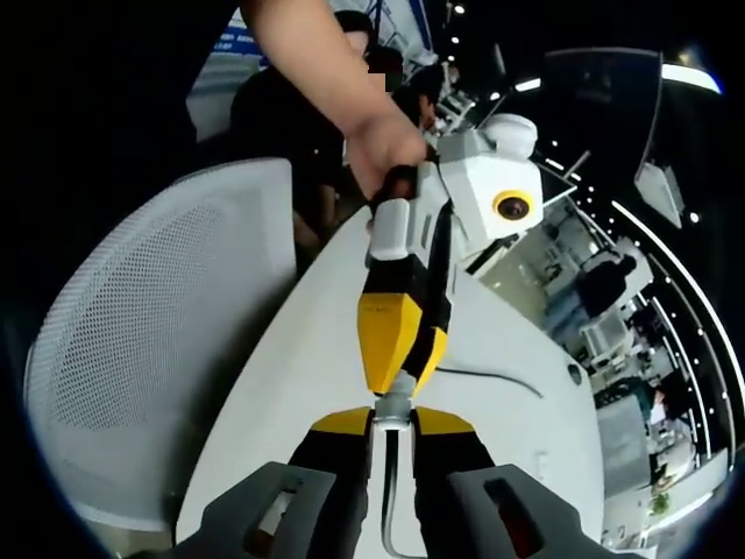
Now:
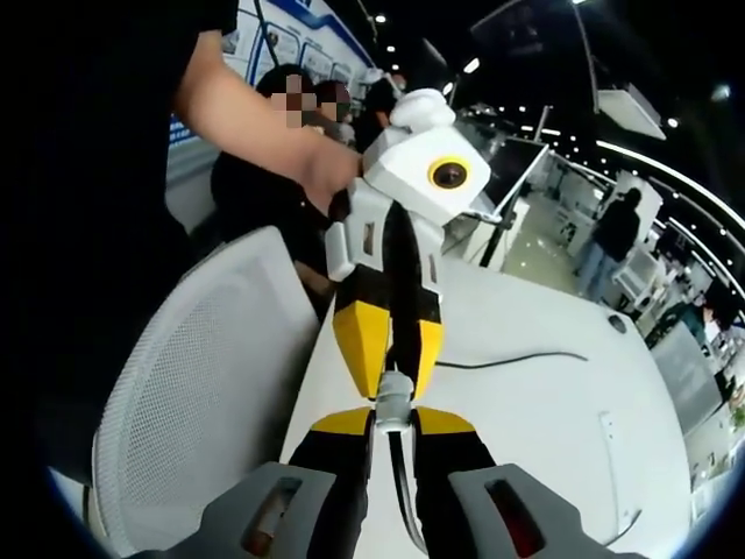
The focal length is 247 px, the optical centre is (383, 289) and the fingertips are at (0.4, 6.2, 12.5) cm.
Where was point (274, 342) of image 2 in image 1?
[245, 283]
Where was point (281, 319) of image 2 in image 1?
[261, 262]
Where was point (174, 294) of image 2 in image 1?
[159, 197]
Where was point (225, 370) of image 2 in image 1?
[186, 298]
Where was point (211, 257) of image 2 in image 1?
[211, 171]
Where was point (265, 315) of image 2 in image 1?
[247, 252]
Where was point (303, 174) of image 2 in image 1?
[355, 129]
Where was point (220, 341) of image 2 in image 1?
[188, 265]
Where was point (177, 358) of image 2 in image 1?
[139, 271]
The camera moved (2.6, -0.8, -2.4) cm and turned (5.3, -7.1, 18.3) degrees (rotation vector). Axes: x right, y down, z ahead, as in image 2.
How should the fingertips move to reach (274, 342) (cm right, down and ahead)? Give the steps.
In image 1: (245, 283)
Lens distortion: too large to triangulate
Depth ≈ 32.5 cm
Right of the camera ≈ -15.8 cm
Down from the camera ≈ 7.8 cm
From the fingertips = (right, down, depth) - fingertips = (-15.8, 7.8, 32.5) - (0.4, 6.2, 12.5) = (-16.2, 1.6, 20.0) cm
Is that point where the fingertips would close? no
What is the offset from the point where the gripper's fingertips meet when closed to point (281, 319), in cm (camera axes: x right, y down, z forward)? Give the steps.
In image 1: (261, 262)
Lens distortion: too large to triangulate
Depth ≈ 34.4 cm
Right of the camera ≈ -15.3 cm
Down from the camera ≈ 4.6 cm
From the fingertips = (right, down, depth) - fingertips = (-15.3, 4.6, 34.4) - (0.4, 6.2, 12.5) = (-15.7, -1.6, 21.9) cm
Is that point where the fingertips would close? no
